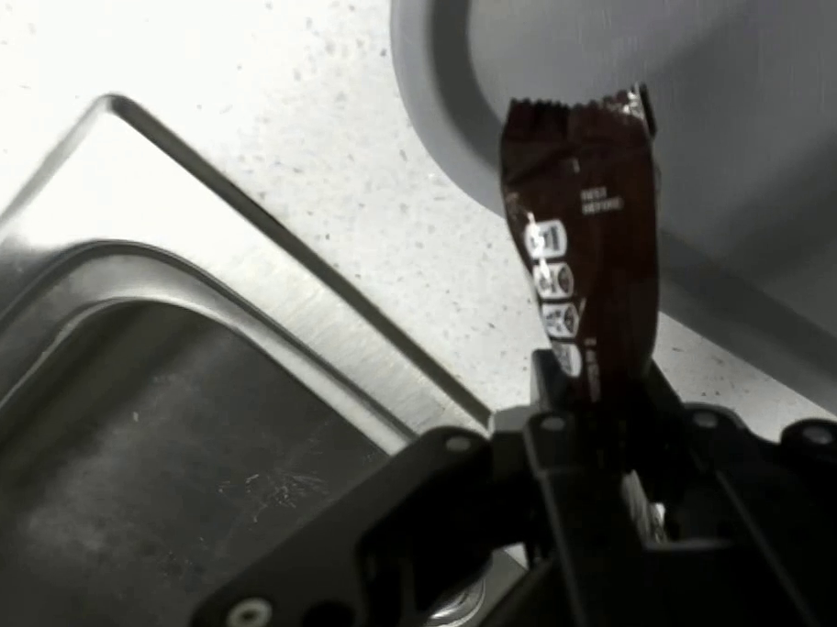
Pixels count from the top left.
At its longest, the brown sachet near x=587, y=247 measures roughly 5.9 cm.
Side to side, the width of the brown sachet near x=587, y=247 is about 2.6 cm.
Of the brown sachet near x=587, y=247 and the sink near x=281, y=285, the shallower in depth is the brown sachet.
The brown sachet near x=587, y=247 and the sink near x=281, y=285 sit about 14.8 cm from each other.
